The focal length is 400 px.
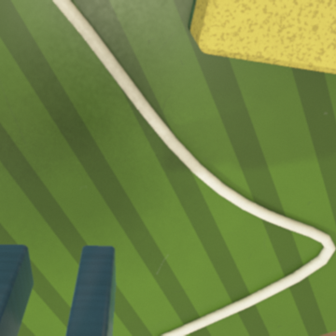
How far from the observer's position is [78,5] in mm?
139

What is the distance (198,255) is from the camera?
205mm

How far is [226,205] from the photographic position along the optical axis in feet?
0.62

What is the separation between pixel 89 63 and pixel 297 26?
74 mm

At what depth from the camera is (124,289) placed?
0.703 feet

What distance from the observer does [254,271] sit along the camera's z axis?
21.4cm

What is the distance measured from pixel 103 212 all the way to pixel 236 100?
79 mm

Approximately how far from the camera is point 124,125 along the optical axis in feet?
0.54

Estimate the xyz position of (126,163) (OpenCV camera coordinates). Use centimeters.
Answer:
(-1.8, -0.2, 17.4)

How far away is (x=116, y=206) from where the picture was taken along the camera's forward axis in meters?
0.18

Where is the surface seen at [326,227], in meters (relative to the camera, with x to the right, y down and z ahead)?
(0.076, 0.029, 0.202)

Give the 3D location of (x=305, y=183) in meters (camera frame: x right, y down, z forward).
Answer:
(0.062, 0.007, 0.187)

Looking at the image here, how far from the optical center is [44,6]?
0.14 meters

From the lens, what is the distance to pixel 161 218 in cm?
19.1
